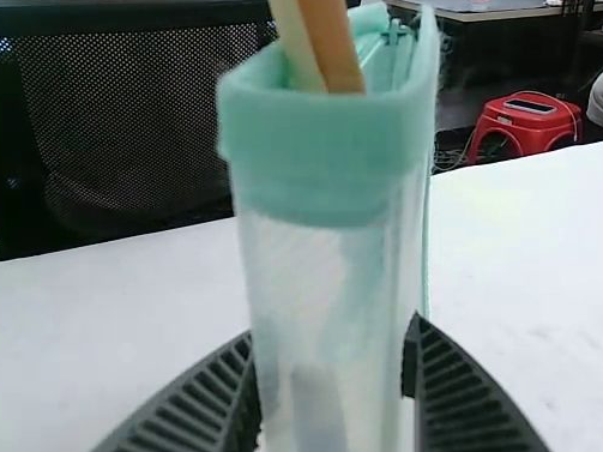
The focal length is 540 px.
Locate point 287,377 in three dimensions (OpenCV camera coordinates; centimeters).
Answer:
(-0.3, 3.0, 10.9)

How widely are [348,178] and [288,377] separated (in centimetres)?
4.6

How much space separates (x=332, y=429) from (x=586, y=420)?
0.246 meters

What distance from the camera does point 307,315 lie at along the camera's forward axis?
0.100 meters

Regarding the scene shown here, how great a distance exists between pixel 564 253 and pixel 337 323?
0.378 m

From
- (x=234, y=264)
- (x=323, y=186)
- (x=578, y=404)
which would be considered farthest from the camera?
(x=234, y=264)

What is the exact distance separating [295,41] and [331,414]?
73mm

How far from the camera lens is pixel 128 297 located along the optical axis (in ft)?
1.324

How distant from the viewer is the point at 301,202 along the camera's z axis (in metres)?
0.088

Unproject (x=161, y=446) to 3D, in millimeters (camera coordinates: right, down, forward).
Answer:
(-23, 36, 90)

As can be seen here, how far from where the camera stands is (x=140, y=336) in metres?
0.363

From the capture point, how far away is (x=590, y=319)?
358 millimetres

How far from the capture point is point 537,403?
1.013 feet

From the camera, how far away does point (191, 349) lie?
344mm

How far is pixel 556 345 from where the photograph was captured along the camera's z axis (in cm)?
34.3

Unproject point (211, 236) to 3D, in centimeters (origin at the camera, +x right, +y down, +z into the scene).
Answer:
(-7.7, 0.9, 46.4)

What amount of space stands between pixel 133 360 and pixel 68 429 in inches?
2.15

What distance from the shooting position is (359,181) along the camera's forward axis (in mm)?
85

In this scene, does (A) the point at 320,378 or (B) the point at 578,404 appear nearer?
(A) the point at 320,378

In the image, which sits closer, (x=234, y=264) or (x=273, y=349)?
(x=273, y=349)

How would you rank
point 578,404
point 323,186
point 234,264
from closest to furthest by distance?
1. point 323,186
2. point 578,404
3. point 234,264

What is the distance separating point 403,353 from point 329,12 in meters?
0.070

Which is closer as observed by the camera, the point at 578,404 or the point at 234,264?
the point at 578,404
